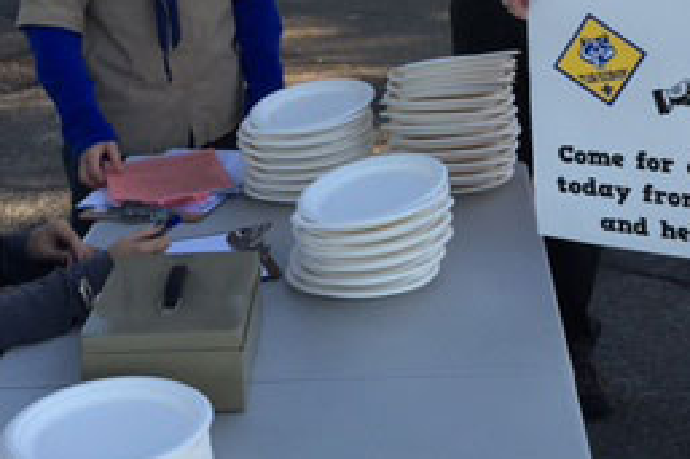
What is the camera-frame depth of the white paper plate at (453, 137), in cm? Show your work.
Opposite edges: (384, 143), (518, 134)
Real size across the view ~ 31.3 cm
Size in the image = sqrt((518 - 384)**2 + (143 - 134)**2) = 134 px
Focal length ~ 1320 px
Depth = focal length * real size / size in the image = 1320 * 31.3 / 134 = 308.3 cm
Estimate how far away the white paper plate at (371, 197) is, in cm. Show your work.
Opposite edges: (293, 217), (447, 170)
Real size across the view ~ 33.5 cm
Size in the image = sqrt((447 - 293)**2 + (217 - 170)**2) = 161 px
Depth = focal length * real size / size in the image = 1320 * 33.5 / 161 = 274.7 cm
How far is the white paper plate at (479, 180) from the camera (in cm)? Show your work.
Opposite edges: (451, 183), (514, 177)
Real size across the view ~ 14.9 cm
Size in the image = sqrt((514 - 451)**2 + (183 - 177)**2) = 63 px
Depth = focal length * real size / size in the image = 1320 * 14.9 / 63 = 312.2 cm
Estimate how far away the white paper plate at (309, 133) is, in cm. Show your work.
Opposite edges: (239, 136), (374, 130)
Real size across the view ~ 31.7 cm
Size in the image = sqrt((374 - 239)**2 + (136 - 130)**2) = 135 px
Depth = focal length * real size / size in the image = 1320 * 31.7 / 135 = 310.0 cm
